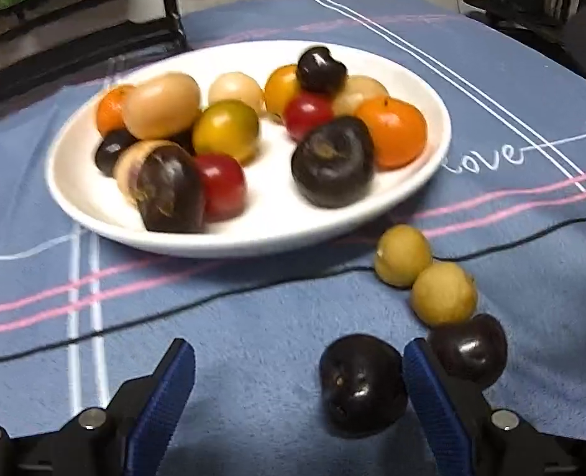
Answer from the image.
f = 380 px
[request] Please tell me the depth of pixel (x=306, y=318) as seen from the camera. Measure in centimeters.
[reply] 15.8cm
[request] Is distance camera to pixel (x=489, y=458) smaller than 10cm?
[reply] yes
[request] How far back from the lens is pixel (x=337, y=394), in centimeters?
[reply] 11.5cm
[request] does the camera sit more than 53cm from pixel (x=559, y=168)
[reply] no
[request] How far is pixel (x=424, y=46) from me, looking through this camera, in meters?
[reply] 0.358m
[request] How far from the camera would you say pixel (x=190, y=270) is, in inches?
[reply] 7.0in
